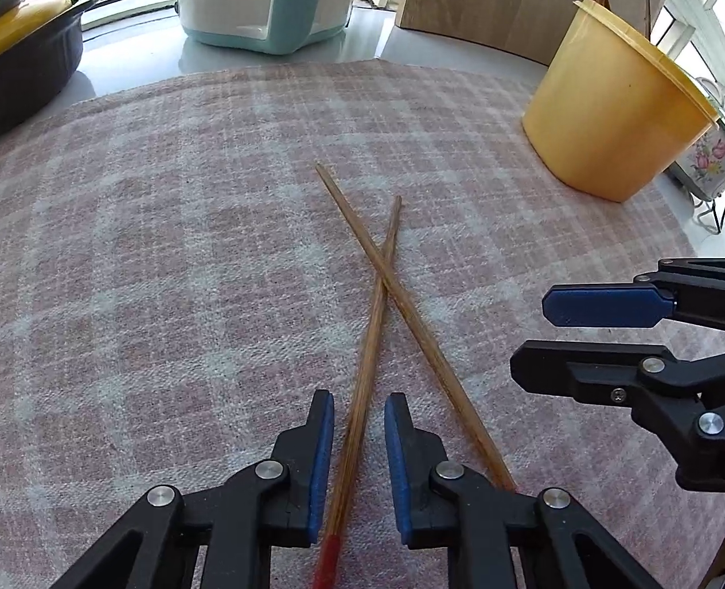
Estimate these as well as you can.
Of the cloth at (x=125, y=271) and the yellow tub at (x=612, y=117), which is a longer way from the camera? the yellow tub
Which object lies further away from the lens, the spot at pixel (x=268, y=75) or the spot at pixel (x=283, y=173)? the spot at pixel (x=268, y=75)
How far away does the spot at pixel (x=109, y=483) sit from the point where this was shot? 9.3 cm
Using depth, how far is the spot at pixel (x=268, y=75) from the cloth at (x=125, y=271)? 18.1 cm
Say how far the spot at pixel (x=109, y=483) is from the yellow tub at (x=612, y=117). 34.1 cm
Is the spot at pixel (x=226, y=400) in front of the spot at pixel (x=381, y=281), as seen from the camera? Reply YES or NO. YES
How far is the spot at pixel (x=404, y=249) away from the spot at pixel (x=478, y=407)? 8.2 cm
